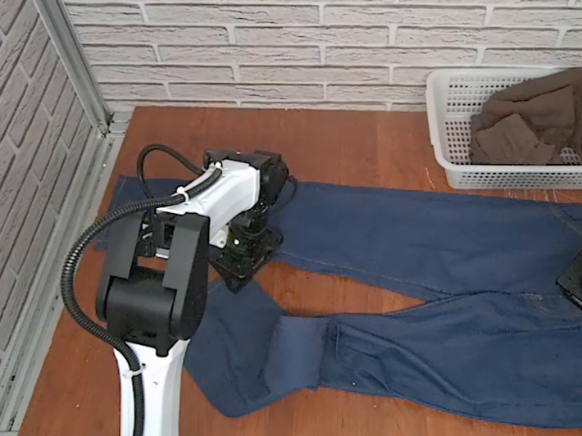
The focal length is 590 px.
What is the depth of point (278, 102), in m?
1.255
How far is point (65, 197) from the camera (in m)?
1.144
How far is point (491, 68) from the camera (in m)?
1.198
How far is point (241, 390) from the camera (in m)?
0.864
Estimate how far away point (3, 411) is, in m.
0.900
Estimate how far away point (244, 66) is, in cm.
119.6
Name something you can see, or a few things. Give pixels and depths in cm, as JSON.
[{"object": "brown trousers", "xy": [574, 115], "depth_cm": 113.0}, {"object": "white plastic laundry basket", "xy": [455, 97], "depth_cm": 123.1}]
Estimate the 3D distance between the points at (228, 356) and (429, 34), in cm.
68.5
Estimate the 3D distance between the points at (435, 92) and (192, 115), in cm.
51.1
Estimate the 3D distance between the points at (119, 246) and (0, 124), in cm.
48.8
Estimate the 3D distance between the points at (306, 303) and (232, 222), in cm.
22.9
